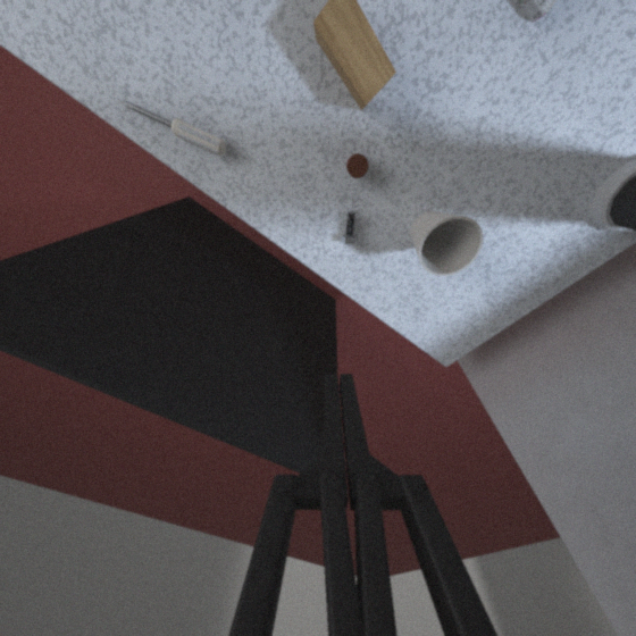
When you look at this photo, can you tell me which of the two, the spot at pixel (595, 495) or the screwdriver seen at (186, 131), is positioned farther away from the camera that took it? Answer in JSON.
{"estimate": "spot at pixel (595, 495)"}

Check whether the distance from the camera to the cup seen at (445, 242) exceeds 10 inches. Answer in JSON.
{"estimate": true}

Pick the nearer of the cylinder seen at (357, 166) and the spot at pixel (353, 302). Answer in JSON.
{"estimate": "cylinder seen at (357, 166)"}

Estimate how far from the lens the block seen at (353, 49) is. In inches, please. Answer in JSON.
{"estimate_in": 9}

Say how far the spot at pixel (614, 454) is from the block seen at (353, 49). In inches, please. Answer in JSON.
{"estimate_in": 24}

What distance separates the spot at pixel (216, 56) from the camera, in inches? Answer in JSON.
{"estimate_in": 11}

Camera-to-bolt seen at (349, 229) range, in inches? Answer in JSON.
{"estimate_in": 14}

